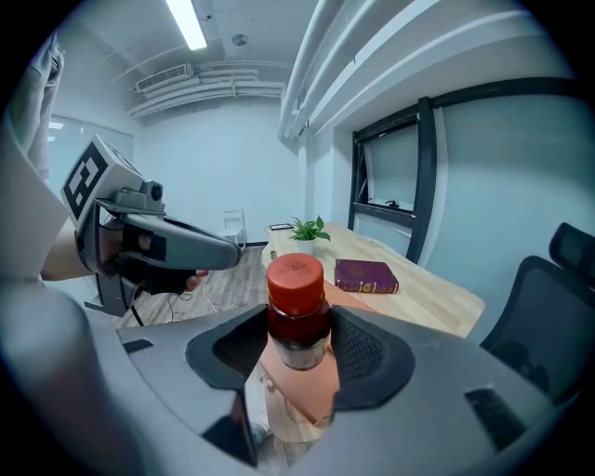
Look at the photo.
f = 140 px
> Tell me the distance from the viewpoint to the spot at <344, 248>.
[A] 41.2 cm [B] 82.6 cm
B
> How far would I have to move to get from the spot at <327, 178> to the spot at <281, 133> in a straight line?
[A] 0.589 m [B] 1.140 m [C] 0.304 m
B
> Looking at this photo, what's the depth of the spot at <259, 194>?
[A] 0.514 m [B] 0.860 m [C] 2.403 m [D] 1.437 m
C
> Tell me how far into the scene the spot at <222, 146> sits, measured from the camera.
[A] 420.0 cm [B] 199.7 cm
B
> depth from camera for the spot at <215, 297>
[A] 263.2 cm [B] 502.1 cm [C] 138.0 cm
C
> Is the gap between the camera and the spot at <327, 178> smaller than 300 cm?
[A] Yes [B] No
A
